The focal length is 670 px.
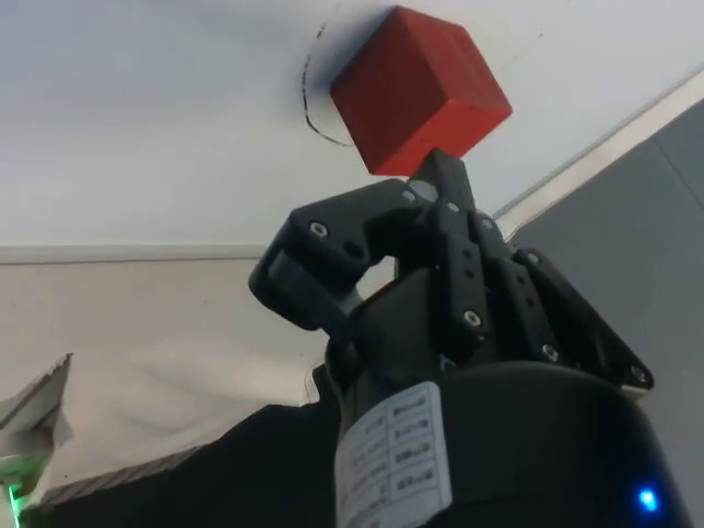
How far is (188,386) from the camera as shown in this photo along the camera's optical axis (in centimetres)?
69.1

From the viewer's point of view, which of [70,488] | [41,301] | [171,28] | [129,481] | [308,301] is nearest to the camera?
[308,301]

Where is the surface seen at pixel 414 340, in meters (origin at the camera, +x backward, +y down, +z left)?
(-0.140, 0.014, -0.013)

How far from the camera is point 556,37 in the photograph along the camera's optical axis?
0.370 m

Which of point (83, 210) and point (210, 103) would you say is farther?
point (83, 210)

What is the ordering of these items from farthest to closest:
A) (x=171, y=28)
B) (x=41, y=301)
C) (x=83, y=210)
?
(x=41, y=301)
(x=83, y=210)
(x=171, y=28)

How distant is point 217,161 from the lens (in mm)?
336

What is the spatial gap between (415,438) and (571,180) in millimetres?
570

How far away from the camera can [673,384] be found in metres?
0.812

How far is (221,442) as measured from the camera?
1014mm

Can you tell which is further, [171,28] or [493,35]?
[493,35]

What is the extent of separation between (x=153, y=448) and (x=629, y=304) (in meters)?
0.633

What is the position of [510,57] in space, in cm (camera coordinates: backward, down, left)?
(-36.8, -11.9, -8.6)

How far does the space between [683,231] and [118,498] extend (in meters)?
0.865

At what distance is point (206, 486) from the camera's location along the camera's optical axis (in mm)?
1036

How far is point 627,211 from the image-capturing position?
0.811m

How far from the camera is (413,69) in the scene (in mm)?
279

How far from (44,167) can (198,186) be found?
0.082 metres

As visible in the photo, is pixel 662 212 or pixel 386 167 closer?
pixel 386 167

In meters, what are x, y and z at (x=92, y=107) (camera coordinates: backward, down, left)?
(-0.263, -0.066, 0.102)

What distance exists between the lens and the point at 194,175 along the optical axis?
0.338m

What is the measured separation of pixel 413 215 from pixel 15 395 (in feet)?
1.454

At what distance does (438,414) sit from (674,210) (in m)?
0.777
